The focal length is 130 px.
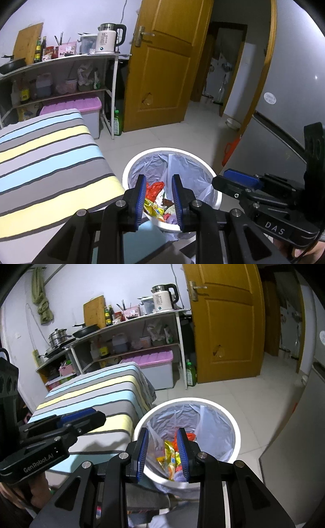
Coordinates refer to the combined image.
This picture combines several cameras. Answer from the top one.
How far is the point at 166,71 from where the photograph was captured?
1.168 metres

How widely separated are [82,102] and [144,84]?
1.839 ft

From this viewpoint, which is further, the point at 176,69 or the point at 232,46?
the point at 232,46

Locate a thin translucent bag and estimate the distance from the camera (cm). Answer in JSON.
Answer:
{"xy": [191, 169], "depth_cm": 38.4}

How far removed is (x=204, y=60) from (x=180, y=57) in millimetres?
1693

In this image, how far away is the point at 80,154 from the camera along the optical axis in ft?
0.787

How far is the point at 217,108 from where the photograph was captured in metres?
2.915

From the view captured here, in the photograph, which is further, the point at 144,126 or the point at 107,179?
the point at 144,126

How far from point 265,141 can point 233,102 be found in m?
2.023

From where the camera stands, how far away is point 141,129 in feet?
4.469

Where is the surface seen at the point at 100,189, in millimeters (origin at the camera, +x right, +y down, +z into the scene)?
(-104, 94, 186)

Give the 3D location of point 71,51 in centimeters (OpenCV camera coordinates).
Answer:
(-66.4, -62.3, 66.3)

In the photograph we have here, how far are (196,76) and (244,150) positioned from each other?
242.5 cm

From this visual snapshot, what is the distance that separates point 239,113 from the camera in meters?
2.126

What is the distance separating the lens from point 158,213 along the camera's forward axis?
302 millimetres

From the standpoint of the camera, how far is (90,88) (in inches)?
39.95

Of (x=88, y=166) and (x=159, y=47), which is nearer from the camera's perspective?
(x=88, y=166)

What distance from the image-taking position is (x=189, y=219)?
0.064 m
